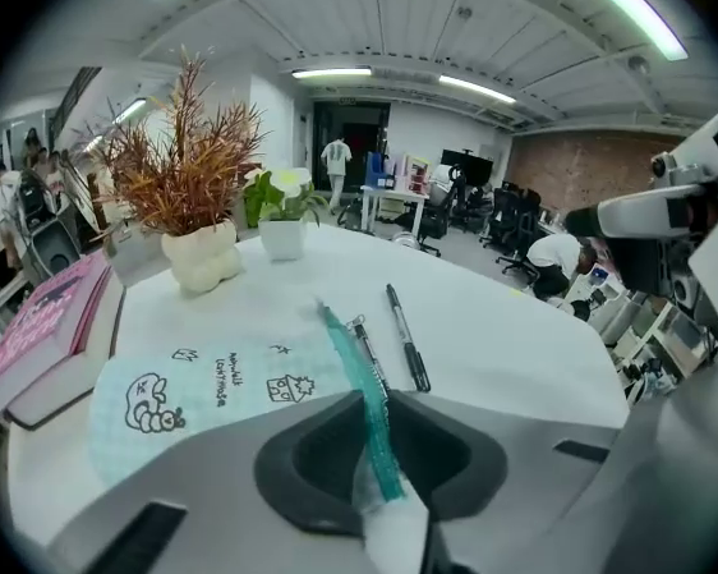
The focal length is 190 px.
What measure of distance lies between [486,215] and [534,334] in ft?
13.00

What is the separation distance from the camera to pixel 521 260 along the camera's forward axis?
2.28m

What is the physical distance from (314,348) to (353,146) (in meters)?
4.78

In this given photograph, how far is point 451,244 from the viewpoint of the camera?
112.56 inches

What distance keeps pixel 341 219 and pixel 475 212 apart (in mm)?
2606

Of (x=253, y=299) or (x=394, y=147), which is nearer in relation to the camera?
(x=253, y=299)

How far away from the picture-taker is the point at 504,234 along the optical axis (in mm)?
2580

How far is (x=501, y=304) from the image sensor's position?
0.24 m

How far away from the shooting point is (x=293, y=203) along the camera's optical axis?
25.4cm

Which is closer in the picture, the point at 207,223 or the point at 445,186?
the point at 207,223

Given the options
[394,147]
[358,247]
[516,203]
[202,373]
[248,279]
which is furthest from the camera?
[394,147]

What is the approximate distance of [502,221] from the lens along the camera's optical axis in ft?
8.31

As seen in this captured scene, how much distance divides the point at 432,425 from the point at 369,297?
0.18 m

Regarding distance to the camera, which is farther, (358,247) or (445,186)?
(445,186)

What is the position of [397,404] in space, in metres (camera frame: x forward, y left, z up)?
(0.086, -0.019, -0.059)

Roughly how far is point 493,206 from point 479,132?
213.4 centimetres

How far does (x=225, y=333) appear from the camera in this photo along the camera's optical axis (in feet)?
0.56

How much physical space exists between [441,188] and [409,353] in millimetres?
3275

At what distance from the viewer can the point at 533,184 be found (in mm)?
2696

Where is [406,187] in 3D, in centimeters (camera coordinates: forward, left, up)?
(155.9, -40.8, 87.7)

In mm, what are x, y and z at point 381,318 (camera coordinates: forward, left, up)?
(205, -24, -35)

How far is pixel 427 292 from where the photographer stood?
25.8 cm

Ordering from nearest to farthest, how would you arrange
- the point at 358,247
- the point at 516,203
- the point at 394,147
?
the point at 358,247, the point at 516,203, the point at 394,147
